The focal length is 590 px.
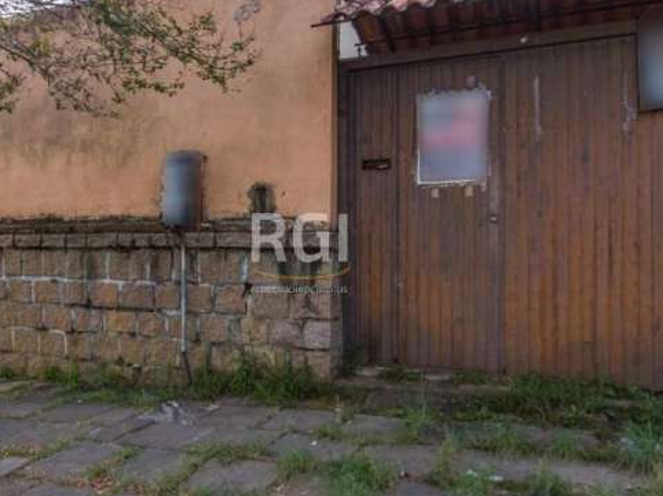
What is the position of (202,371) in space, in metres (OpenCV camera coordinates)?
(-1.04, 1.00, 4.72)

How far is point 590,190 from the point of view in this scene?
4098mm

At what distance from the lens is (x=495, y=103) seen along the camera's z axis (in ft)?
14.2

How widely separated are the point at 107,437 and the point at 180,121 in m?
2.60

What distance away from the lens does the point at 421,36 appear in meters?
4.38

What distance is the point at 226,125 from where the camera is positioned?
15.7 feet

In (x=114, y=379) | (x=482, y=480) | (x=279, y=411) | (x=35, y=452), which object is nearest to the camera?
(x=482, y=480)

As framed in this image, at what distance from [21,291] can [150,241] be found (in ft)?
5.20

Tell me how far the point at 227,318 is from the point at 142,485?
74.9 inches

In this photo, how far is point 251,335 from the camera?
465cm

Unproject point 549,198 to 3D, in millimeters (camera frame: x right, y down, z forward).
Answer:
(1502, -342, 4188)

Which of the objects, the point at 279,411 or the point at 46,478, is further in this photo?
the point at 279,411

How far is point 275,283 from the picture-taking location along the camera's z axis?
459 centimetres

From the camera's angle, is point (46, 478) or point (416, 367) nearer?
point (46, 478)

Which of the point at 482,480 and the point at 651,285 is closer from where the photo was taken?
the point at 482,480

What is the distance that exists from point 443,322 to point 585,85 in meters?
1.90

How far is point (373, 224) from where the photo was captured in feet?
15.2

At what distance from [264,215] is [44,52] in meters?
2.16

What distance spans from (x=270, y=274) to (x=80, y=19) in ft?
9.30

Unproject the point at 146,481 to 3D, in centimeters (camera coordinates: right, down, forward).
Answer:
(-94, 119, 296)

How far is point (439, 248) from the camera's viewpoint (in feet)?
14.6

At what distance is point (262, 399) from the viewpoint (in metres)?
4.36

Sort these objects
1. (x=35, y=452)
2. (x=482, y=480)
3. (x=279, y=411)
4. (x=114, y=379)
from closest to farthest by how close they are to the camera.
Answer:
(x=482, y=480)
(x=35, y=452)
(x=279, y=411)
(x=114, y=379)
